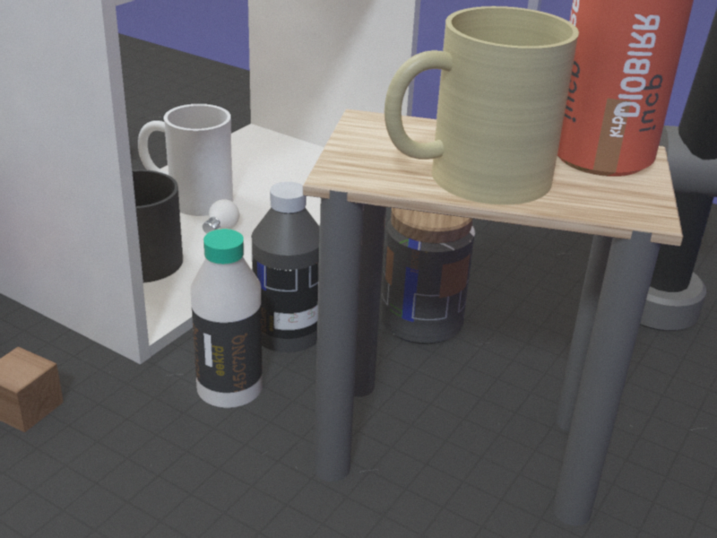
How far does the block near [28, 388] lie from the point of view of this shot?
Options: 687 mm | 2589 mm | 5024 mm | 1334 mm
687 mm
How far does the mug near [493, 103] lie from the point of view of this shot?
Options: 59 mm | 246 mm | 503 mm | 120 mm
503 mm
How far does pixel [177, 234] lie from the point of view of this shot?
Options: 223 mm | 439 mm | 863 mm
863 mm
